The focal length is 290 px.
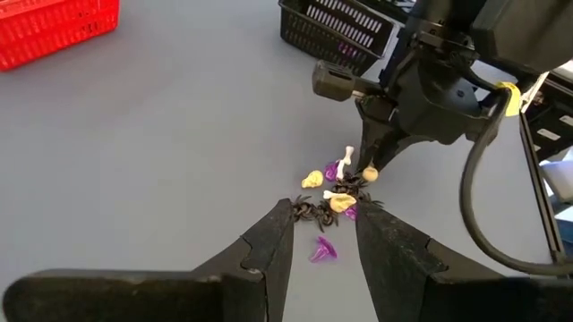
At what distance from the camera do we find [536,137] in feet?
2.057

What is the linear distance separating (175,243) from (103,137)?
0.122m

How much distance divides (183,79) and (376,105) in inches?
8.32

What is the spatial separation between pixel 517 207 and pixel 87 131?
0.495 meters

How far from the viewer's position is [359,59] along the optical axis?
38.4 centimetres

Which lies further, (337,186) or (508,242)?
(508,242)

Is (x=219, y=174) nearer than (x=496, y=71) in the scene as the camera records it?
Yes

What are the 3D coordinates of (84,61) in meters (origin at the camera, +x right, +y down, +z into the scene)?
(-0.213, -0.107, 0.299)

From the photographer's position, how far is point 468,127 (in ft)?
0.696

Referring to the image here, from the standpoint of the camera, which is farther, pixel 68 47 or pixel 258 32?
pixel 258 32

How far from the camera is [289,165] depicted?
0.993ft

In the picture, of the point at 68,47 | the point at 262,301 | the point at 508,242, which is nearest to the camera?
the point at 262,301

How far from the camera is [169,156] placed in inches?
10.59

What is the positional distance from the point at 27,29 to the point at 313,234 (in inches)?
12.41

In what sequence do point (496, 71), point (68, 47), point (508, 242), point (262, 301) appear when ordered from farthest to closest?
point (496, 71) → point (508, 242) → point (68, 47) → point (262, 301)

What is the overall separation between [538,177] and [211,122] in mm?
460

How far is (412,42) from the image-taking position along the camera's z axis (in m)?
0.232

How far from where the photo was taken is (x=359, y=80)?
0.877 ft

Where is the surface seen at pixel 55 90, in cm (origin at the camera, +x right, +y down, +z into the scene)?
(-22.2, -7.0, 27.2)

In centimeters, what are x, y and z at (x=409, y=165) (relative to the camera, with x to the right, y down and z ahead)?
(14.7, 0.2, 35.3)

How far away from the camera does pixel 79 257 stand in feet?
0.680

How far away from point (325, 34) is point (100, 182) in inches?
12.05

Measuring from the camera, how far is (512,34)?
15.9cm
